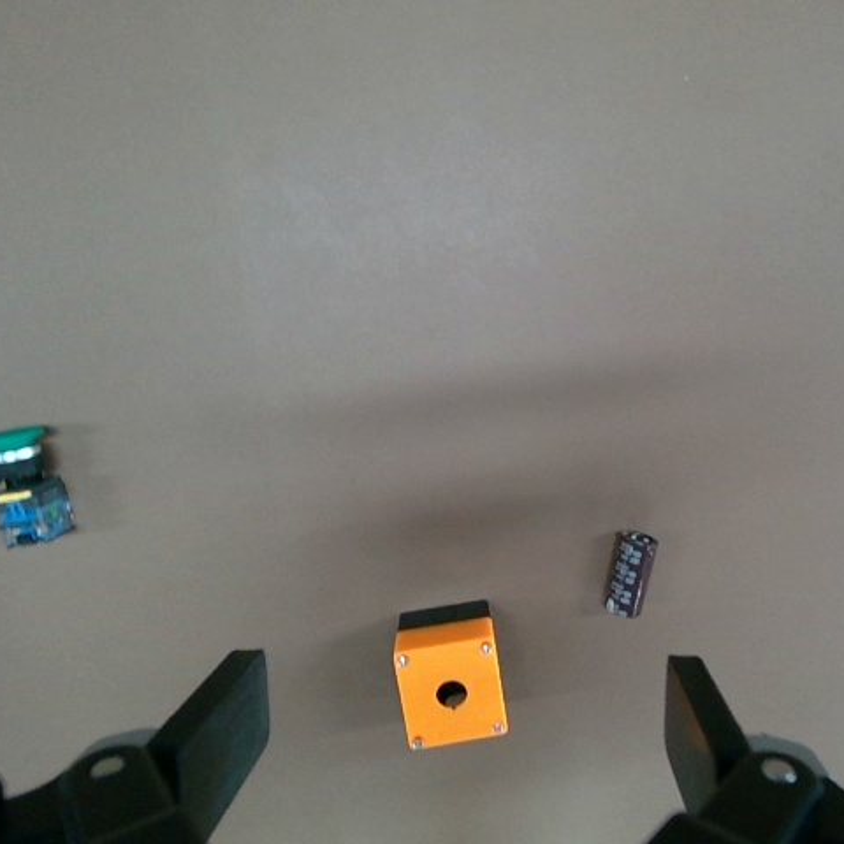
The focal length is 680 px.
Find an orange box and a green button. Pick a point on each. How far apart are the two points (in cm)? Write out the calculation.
Orange box: pixel (447, 677), depth ≈ 48.3 cm
Green button: pixel (20, 486), depth ≈ 45.4 cm
Difference across the image ≈ 31.7 cm
Depth difference = 48.3 − 45.4 = 2.9 cm
Straight-line distance = √(difference across the image² + depth difference²) = √(31.7² + 2.9²) = 31.8 cm
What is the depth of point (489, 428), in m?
0.514
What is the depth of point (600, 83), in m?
0.473
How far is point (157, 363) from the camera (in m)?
0.478
